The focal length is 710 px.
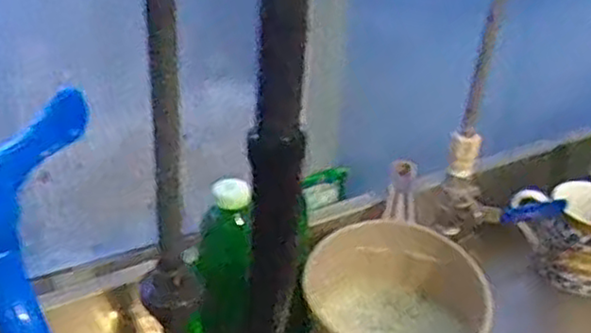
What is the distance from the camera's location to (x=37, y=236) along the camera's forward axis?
2.391 ft

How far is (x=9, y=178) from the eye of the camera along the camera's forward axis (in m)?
0.265

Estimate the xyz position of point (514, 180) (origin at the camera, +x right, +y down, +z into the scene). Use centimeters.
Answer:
(28.2, 1.8, 92.5)

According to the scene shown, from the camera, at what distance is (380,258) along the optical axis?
2.445ft

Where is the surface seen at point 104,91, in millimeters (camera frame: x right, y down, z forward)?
(-192, -75, 703)

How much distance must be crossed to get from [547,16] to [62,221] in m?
0.672

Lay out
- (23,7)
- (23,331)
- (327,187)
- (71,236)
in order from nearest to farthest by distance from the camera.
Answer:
(23,331)
(23,7)
(71,236)
(327,187)

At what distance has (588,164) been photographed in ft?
2.811

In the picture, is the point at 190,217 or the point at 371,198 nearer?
the point at 190,217

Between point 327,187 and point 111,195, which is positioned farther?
point 327,187

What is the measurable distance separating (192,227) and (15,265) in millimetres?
280

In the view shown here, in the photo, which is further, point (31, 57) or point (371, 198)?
point (371, 198)

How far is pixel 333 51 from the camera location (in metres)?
0.787

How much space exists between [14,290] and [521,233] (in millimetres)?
701

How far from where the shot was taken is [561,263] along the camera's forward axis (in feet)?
2.615

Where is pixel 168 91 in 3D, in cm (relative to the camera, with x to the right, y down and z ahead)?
(-8.8, -5.2, 48.8)

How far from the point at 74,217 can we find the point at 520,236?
0.518 meters

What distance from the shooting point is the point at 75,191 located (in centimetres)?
73.6

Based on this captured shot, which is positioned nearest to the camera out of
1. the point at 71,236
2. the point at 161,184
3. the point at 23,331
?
the point at 23,331

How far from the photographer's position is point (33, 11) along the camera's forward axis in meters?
0.630

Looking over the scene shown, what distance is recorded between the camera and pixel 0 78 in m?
0.638

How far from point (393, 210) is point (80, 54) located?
0.351m

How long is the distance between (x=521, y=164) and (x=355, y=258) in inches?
11.31
